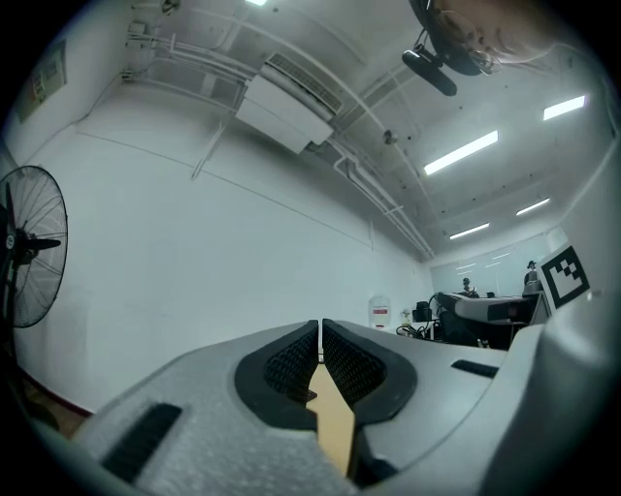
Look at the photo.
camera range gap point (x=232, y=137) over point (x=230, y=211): 0.18 meters
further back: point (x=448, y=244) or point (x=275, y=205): Point (x=448, y=244)
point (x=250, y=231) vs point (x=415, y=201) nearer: Point (x=250, y=231)
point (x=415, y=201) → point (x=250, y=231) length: 4.13 meters
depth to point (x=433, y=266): 4.57 meters
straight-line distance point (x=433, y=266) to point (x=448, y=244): 1.02 meters
